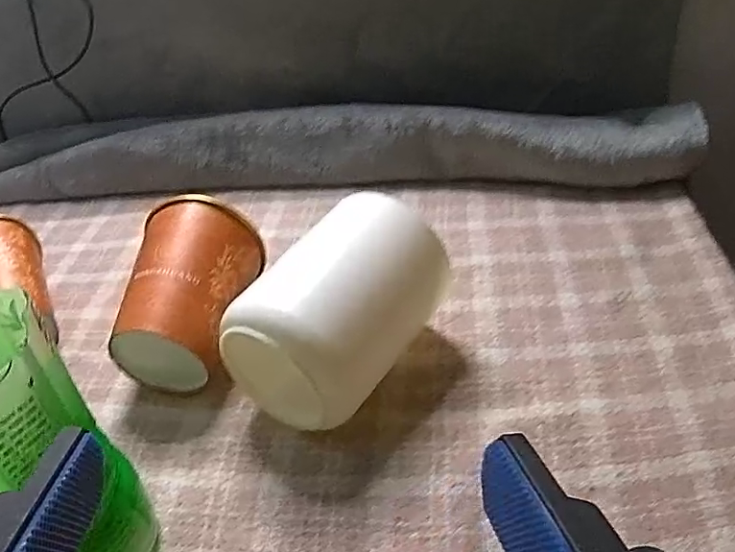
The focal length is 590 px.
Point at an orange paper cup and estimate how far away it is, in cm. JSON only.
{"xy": [201, 254], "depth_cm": 29.1}
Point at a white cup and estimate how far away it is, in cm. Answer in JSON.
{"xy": [323, 324], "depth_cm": 22.9}
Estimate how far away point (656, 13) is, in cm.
34.3
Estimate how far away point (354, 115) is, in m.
0.41
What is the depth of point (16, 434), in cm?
15.2
